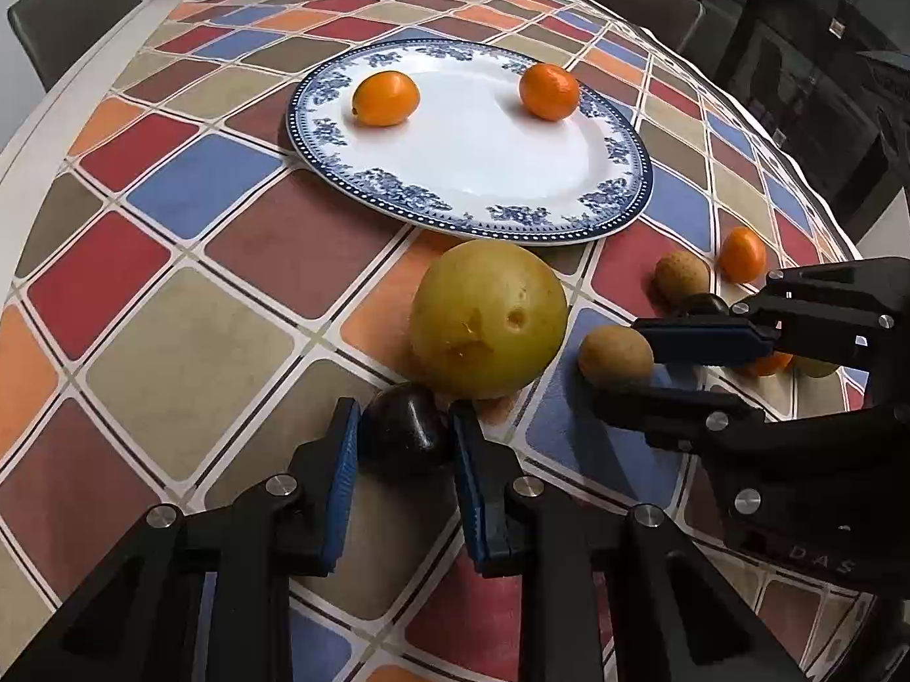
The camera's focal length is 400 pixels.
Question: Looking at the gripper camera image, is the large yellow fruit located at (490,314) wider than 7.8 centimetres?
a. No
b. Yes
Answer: a. No

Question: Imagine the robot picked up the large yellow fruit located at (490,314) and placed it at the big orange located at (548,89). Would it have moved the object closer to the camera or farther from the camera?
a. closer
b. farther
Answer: b. farther

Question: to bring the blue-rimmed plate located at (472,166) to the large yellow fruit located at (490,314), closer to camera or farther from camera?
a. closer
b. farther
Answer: a. closer

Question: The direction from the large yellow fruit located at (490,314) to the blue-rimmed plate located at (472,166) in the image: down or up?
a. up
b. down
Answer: a. up

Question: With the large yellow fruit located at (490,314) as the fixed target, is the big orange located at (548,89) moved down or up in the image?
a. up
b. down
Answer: b. down

